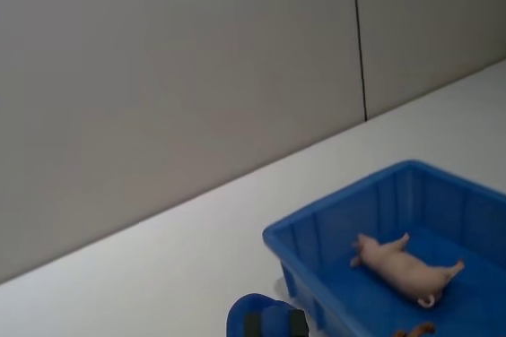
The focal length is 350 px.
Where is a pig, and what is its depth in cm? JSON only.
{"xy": [420, 281], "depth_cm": 26.8}
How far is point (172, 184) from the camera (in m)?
0.505
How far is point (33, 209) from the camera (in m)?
0.426
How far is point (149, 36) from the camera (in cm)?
41.7
